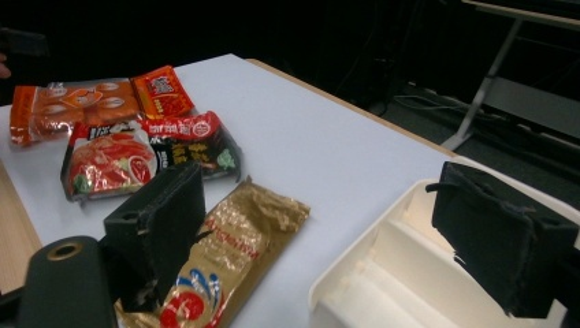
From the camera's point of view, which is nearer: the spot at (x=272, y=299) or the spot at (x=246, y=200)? The spot at (x=272, y=299).
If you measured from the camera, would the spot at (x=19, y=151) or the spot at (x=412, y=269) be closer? The spot at (x=412, y=269).
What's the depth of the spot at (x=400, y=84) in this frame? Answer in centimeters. 201.8 centimeters.
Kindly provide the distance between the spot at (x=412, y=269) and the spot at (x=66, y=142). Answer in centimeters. 48.6 centimeters.
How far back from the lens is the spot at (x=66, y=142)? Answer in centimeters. 43.3 centimeters.
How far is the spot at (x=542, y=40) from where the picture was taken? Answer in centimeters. 147.8 centimeters.
